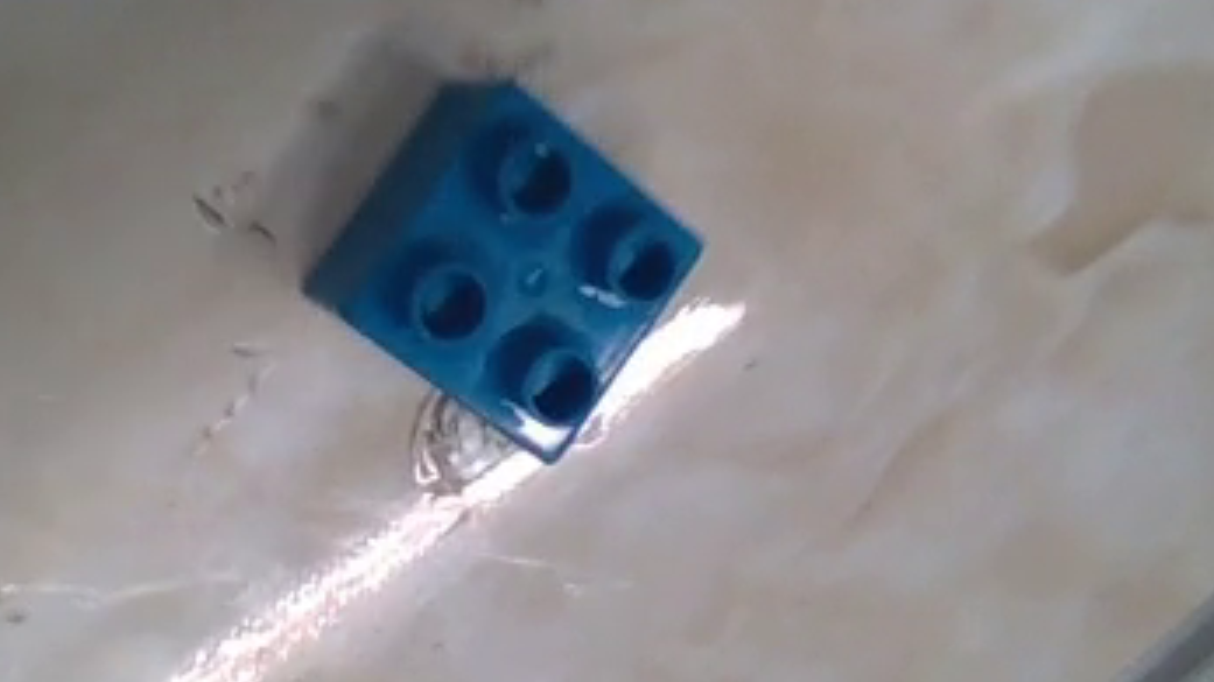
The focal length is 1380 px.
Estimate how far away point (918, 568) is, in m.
0.20
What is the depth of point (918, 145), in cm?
18.8
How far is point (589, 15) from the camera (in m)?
0.17
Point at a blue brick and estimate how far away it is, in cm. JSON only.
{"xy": [509, 264], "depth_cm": 15.0}
